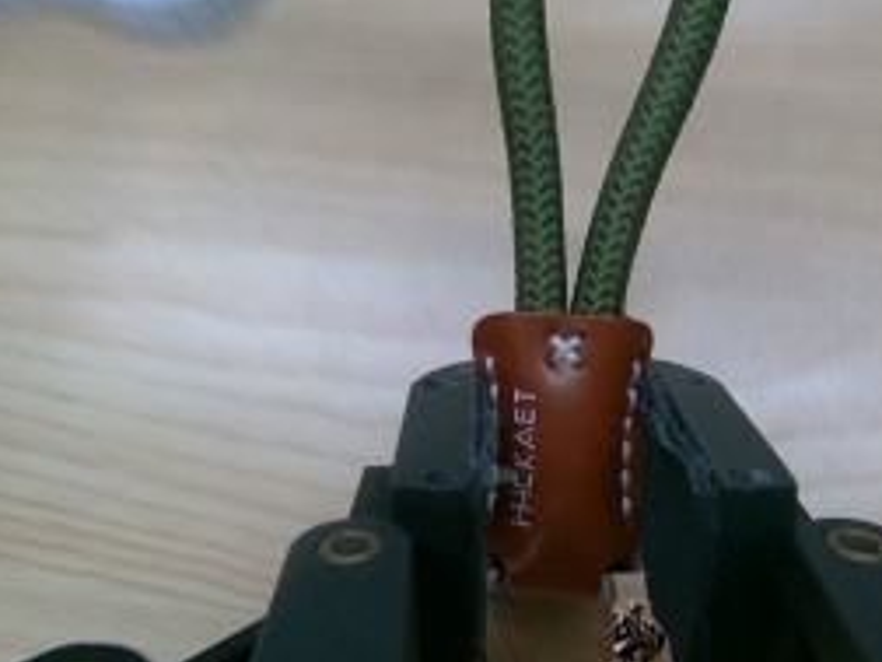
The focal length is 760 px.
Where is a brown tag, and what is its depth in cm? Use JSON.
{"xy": [558, 359], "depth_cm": 9.6}
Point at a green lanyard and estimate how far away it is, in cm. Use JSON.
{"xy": [684, 22], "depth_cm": 10.0}
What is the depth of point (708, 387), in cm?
9.6
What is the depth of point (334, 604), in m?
0.06
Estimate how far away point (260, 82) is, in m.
0.20
